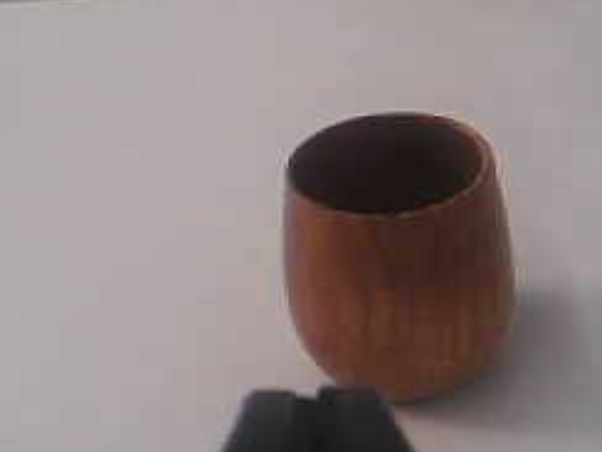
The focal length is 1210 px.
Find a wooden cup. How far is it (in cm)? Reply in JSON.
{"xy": [398, 235], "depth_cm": 35.8}
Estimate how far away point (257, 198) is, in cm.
52.2
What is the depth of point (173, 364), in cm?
43.2
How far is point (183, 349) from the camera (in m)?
0.438
